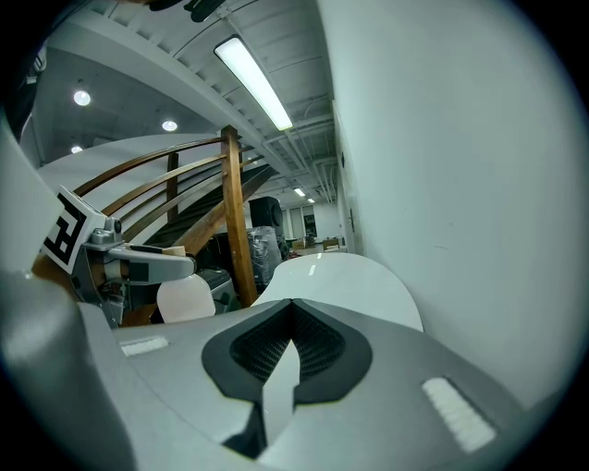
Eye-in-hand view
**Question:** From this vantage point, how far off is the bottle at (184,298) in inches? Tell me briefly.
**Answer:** About 5.0 inches from the camera.

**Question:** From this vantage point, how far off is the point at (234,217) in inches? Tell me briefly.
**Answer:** About 51.9 inches from the camera.

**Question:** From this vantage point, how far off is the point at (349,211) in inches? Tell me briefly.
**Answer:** About 73.3 inches from the camera.

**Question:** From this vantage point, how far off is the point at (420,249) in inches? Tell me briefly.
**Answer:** About 11.7 inches from the camera.

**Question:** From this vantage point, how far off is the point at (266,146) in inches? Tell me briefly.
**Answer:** About 73.9 inches from the camera.

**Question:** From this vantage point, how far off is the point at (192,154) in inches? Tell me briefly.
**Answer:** About 80.0 inches from the camera.

